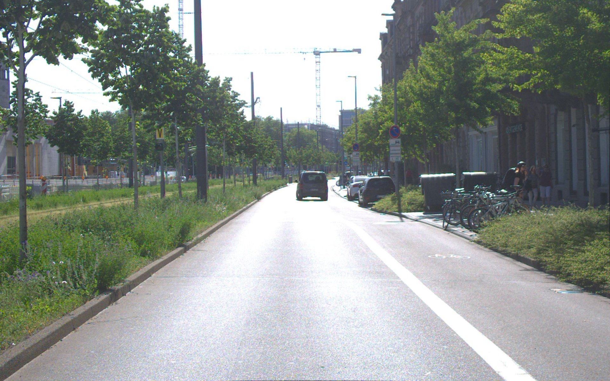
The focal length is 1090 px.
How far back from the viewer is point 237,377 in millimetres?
8328

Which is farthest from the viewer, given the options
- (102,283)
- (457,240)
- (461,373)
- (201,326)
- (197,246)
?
(457,240)

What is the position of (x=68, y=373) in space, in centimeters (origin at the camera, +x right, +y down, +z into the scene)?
(-180, 143, 836)

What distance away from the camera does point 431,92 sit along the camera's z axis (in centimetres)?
4427

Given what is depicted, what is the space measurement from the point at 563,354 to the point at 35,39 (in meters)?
8.06

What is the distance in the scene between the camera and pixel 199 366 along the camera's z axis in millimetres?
8863

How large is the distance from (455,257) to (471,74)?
2320 cm

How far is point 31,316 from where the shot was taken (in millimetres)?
10192

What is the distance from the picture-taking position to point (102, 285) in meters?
12.9

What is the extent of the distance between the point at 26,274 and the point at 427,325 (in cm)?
480

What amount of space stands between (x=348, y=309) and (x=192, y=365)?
3980 mm

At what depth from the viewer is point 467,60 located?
141 feet

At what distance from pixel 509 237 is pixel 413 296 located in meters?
7.92

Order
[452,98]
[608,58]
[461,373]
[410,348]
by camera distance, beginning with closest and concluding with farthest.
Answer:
[461,373] < [410,348] < [608,58] < [452,98]

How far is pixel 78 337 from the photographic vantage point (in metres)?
10.2

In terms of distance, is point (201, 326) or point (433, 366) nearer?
point (433, 366)

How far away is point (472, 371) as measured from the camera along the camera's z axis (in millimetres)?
8687

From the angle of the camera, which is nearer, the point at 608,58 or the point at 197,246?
the point at 197,246

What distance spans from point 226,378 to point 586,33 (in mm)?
16787

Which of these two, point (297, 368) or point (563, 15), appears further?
point (563, 15)

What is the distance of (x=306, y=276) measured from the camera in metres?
16.7

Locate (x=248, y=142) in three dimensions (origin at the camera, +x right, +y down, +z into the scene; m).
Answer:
(-3.21, -2.56, 63.82)

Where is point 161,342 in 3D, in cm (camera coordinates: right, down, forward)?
(-131, 142, 1003)
